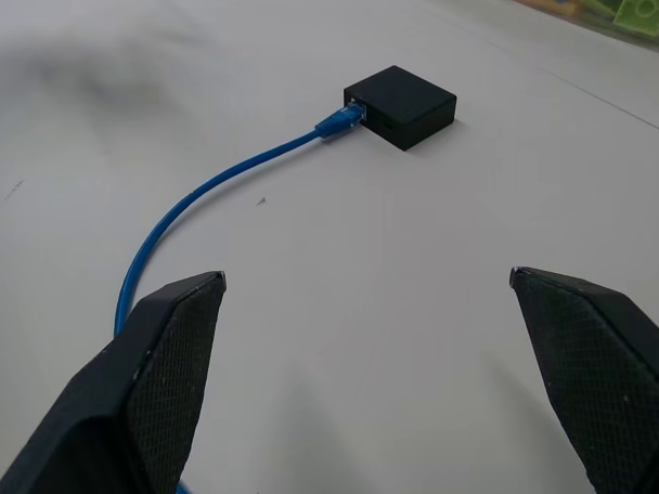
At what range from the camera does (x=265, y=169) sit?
0.25 metres

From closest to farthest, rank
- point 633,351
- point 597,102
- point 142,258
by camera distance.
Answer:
point 633,351 → point 142,258 → point 597,102

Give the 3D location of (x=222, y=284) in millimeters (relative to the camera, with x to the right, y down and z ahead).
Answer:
(-25, 9, 102)

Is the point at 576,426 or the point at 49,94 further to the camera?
the point at 49,94

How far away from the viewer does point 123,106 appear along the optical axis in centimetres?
29.8

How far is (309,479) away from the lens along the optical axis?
13.2cm

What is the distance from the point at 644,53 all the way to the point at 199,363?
37.9cm

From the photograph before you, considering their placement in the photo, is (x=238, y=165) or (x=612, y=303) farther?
(x=238, y=165)

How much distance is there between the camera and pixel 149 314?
0.238 feet

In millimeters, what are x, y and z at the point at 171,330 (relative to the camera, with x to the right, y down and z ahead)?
(-26, 14, 70)

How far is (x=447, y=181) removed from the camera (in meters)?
0.23

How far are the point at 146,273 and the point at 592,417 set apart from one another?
7.36 inches

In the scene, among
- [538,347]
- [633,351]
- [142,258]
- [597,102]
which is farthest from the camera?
[597,102]

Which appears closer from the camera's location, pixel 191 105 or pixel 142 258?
pixel 142 258

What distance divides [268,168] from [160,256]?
78 mm

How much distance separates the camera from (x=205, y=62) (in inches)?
12.95

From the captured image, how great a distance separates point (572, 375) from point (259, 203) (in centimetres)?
17.9

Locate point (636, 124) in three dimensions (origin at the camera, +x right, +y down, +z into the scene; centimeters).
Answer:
(18.6, -7.5, 25.7)

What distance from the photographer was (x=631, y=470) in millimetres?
63

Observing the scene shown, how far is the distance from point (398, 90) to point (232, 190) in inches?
4.61

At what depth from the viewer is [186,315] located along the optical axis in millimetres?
77

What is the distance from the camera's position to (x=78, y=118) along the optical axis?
0.957ft

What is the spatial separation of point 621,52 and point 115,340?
384mm
